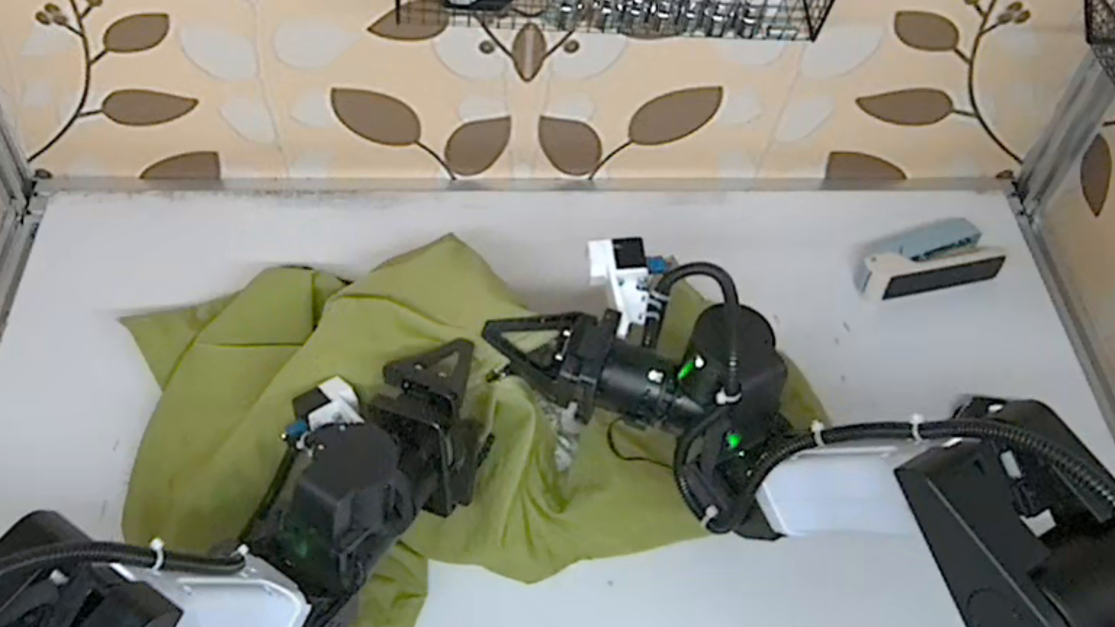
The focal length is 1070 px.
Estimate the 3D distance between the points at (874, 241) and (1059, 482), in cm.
65.7
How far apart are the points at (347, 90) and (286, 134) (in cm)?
9.6
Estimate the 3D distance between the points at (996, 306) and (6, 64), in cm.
108.5
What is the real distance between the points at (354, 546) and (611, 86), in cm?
64.0
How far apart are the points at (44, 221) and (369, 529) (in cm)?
68.3
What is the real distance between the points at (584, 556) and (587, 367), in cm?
22.7
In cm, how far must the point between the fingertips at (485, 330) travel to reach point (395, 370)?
8.9
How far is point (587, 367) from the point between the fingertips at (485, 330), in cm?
10.7
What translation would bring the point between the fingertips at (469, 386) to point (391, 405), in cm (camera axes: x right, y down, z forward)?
-6.0, 0.6, -9.0
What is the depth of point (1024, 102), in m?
1.173
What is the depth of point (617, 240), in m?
0.864
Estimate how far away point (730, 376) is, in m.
0.731
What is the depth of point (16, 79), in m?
1.161
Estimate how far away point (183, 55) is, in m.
1.128
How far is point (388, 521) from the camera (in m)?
0.721
